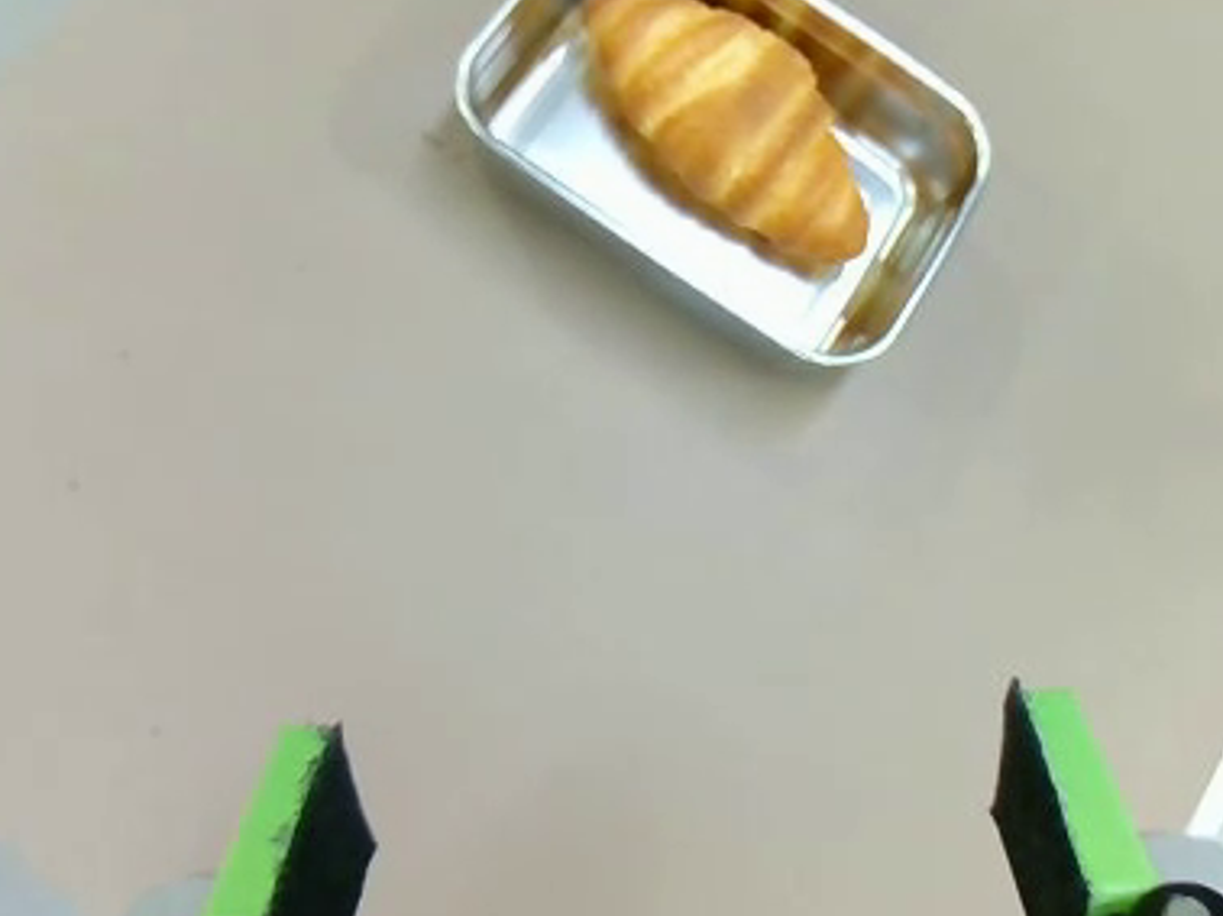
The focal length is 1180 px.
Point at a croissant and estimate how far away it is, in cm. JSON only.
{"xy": [723, 101], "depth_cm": 43.5}
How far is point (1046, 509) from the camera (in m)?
0.471
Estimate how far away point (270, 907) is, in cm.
10.3
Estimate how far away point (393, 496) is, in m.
0.428
